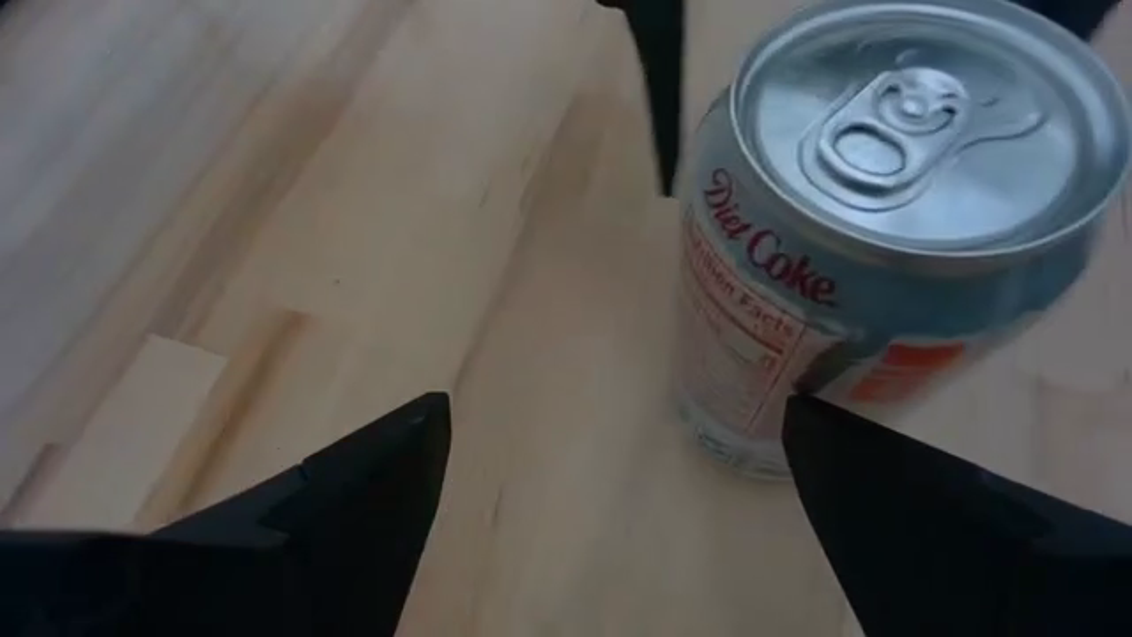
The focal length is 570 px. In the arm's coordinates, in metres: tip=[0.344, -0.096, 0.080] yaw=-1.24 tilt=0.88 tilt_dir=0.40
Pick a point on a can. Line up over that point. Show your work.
Can: pixel (885, 211)
Going straight down, the gripper lands at: (625, 515)
Error right in the picture ≈ 0.042 m
Error up in the picture ≈ 0.020 m
Picture right, in the arm's axes = (cos(yaw), sin(yaw)) = (cos(-1.24), sin(-1.24)) = (0.325, -0.946)
Picture up, in the arm's axes = (-sin(yaw), cos(yaw)) = (0.946, 0.325)
Move = error right × picture right + error up × picture up = 0.042 × (0.325, -0.946) + 0.020 × (0.946, 0.325) = (0.033, -0.033) m
New position = tip + move = (0.344, -0.096) + (0.033, -0.033) = (0.377, -0.129) m
Length of the move = √(0.033² + (-0.033)²) = 0.047 m
Lined up before the move (within 0.02 m)? 0.047 ≥ 0.02, so no
